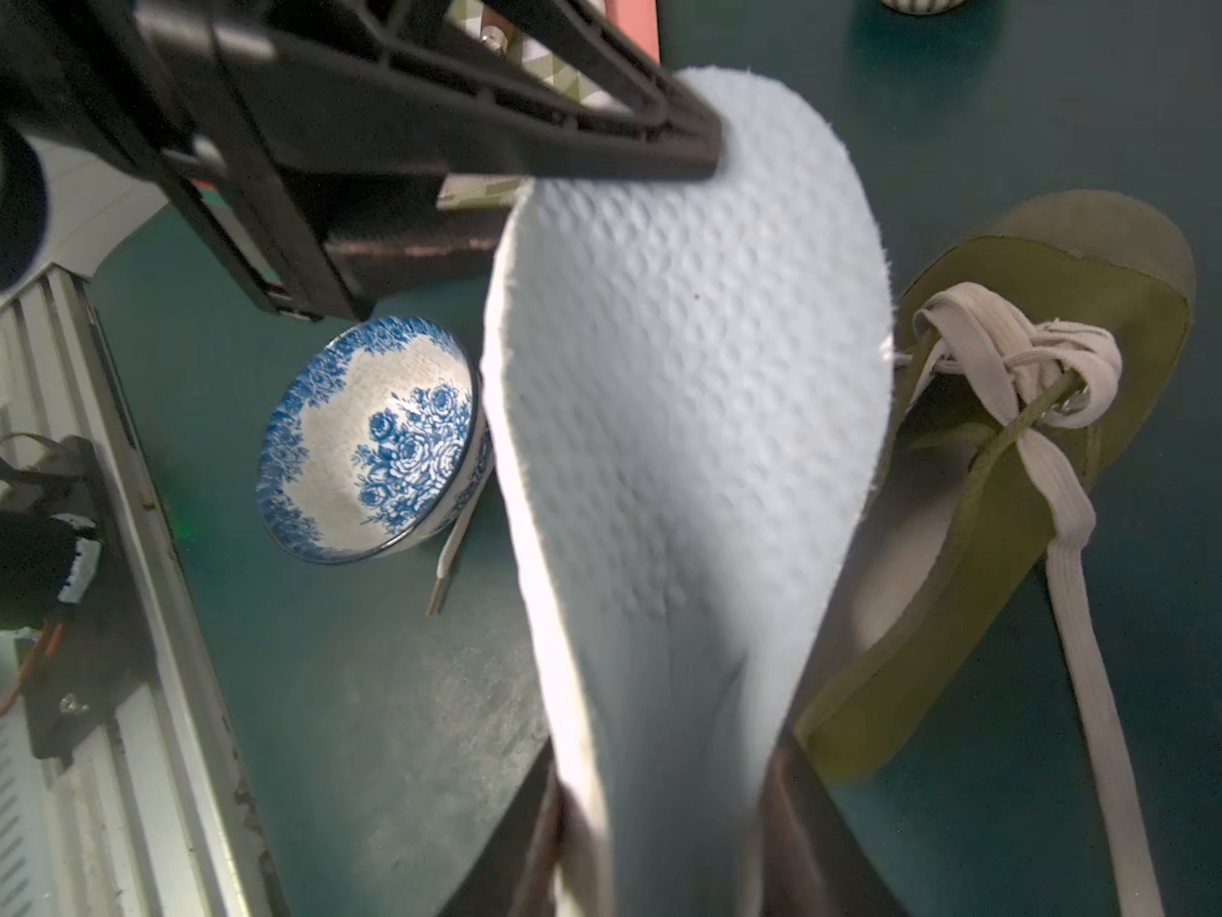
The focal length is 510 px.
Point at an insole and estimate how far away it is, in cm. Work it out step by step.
Position in the image: (687, 377)
Opposite edges: (505, 497), (867, 488)
Apparent size = √((867 − 505)² + (497 − 488)²) = 362 px
Real size ≈ 6.2 cm
Distance from the camera = focal length × real size / apparent size = 510 × 6.2 / 362 = 8.7 cm
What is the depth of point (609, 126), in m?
0.093
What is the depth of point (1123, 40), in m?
0.294
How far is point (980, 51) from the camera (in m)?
0.314
